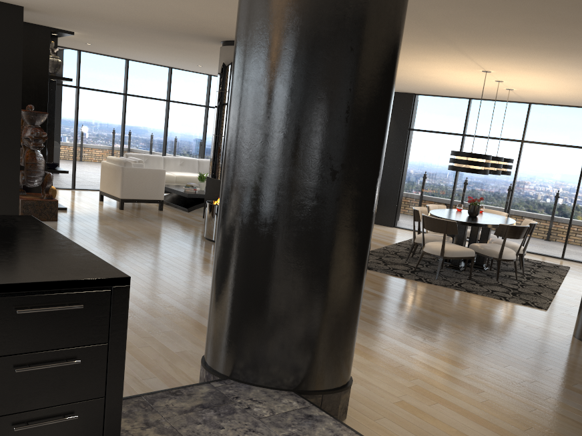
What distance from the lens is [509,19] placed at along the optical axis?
4915mm

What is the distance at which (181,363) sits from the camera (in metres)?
3.97

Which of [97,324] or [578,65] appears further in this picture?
[578,65]

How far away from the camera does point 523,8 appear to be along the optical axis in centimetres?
453

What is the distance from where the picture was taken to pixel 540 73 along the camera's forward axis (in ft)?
24.7

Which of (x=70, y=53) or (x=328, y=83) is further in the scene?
(x=70, y=53)

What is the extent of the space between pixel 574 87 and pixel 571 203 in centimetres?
312

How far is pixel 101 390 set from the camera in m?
2.00

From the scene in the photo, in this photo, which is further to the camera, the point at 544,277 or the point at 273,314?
the point at 544,277

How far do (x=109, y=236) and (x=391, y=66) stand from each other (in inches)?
226

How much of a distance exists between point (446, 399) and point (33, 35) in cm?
792

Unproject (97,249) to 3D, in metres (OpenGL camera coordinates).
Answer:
(-2.33, -0.38, -7.09)

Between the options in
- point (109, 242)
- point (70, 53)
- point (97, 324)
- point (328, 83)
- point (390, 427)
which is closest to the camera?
point (97, 324)

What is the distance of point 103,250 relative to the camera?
7.06 meters

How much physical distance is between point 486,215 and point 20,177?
7005 millimetres

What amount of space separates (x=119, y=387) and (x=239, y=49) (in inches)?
74.2

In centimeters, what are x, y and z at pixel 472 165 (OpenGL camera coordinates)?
(237, 68, -778)

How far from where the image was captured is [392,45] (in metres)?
3.08

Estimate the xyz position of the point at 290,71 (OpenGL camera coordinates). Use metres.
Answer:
(0.00, 0.73, -3.01)

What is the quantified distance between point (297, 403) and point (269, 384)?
8.6 inches

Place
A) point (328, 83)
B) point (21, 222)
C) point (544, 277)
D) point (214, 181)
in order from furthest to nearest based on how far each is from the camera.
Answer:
point (214, 181)
point (544, 277)
point (328, 83)
point (21, 222)

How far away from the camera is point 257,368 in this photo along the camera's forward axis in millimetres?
3216

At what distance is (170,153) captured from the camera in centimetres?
1341
